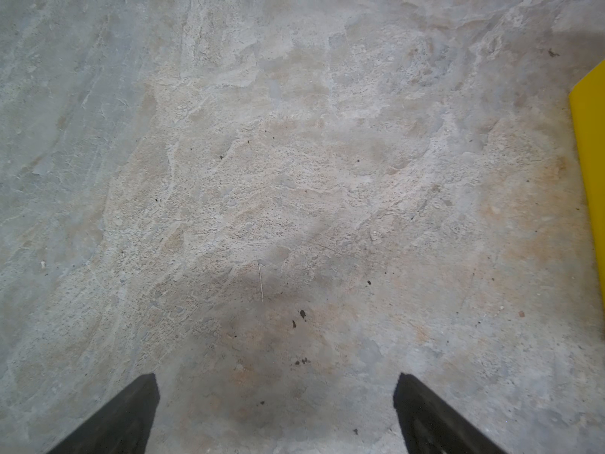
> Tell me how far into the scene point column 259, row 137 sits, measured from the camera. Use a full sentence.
The camera is separated from point column 259, row 137 by 8.2 inches.
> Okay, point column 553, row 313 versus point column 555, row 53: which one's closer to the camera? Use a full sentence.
In the comparison between point column 553, row 313 and point column 555, row 53, the closer to the camera is point column 553, row 313.
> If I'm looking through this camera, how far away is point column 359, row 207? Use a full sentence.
Judging by eye, point column 359, row 207 is 7.6 inches from the camera.
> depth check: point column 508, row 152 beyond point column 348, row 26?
No.
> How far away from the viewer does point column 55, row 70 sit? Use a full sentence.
Point column 55, row 70 sits 8.7 inches from the camera.
